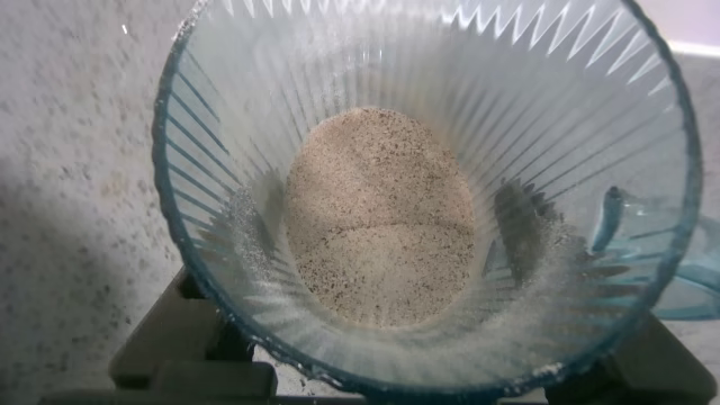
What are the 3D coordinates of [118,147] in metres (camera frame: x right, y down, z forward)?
(-0.130, -0.032, 0.197)

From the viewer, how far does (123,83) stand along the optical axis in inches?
8.25

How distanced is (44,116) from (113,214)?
0.075 m

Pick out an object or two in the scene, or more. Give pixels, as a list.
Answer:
- cup (428,56)

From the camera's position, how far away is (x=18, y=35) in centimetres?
21.7

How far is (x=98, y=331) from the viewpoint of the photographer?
0.553ft

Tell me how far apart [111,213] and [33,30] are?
134mm

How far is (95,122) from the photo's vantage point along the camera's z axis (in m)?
0.202

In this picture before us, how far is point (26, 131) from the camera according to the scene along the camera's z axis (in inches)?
7.82

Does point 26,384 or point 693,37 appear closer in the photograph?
point 26,384

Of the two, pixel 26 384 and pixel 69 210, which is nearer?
pixel 26 384

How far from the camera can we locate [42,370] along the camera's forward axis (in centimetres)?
16.3

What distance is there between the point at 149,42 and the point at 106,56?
0.026 metres

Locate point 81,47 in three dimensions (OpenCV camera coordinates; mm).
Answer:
(-165, -95, 216)

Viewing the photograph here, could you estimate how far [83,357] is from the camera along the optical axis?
0.165 meters

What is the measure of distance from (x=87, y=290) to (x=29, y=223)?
49 millimetres

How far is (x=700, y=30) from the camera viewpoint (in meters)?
0.221
